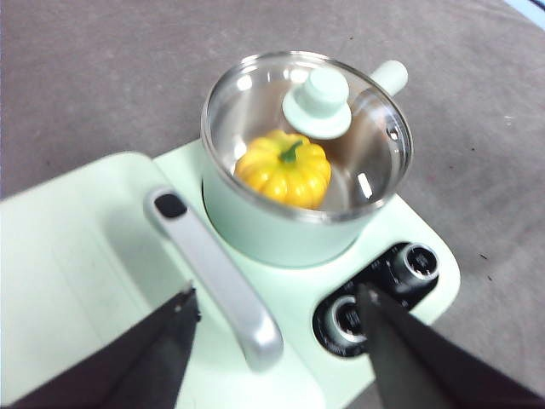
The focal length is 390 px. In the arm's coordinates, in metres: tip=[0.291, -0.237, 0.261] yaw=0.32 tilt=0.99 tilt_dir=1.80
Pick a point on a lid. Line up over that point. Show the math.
Lid: at (317, 102)
Going straight down, the gripper lands at: (248, 389)
Gap right in the picture ≈ 0.030 m
Gap up in the picture ≈ 0.152 m
Picture right, in the arm's axes = (cos(yaw), sin(yaw)) = (cos(0.32), sin(0.32)) = (0.949, 0.315)
Picture up, in the arm's axes = (-sin(yaw), cos(yaw)) = (-0.315, 0.949)
Move = gap right × picture right + gap up × picture up = 0.030 × (0.949, 0.315) + 0.152 × (-0.315, 0.949) = (-0.019, 0.154) m
Target = tip + move = (0.291, -0.237) + (-0.019, 0.154) = (0.272, -0.083) m
Distance to move = √((-0.019)² + 0.154²) = 0.155 m
Lined up before the move (within 0.02 m)? 0.155 ≥ 0.02, so no
